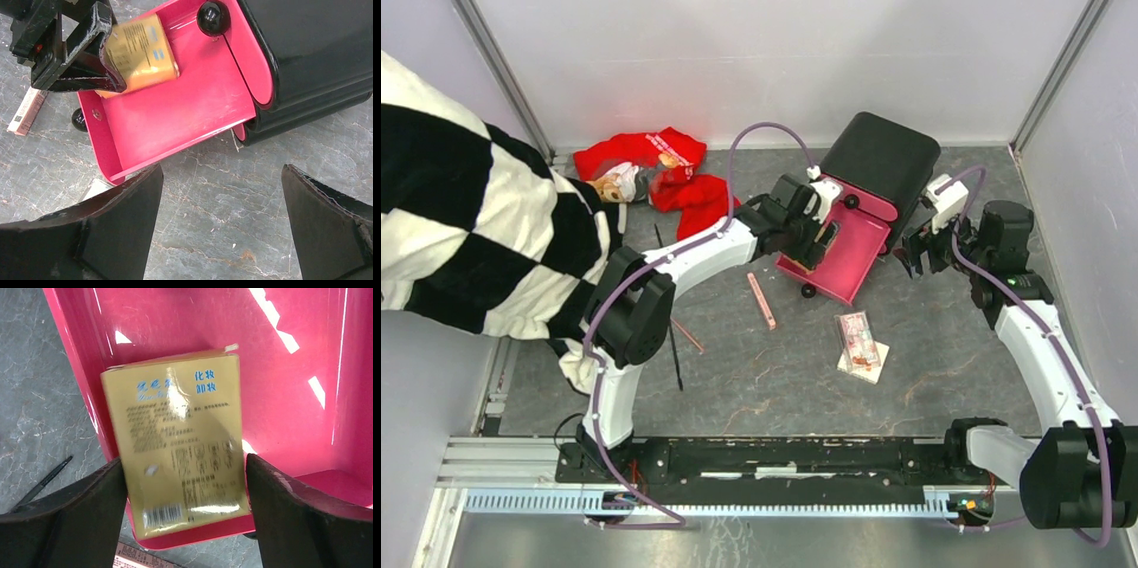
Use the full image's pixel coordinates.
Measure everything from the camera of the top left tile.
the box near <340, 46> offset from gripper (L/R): Right by 9.2 centimetres
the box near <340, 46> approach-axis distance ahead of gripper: 9.8 centimetres
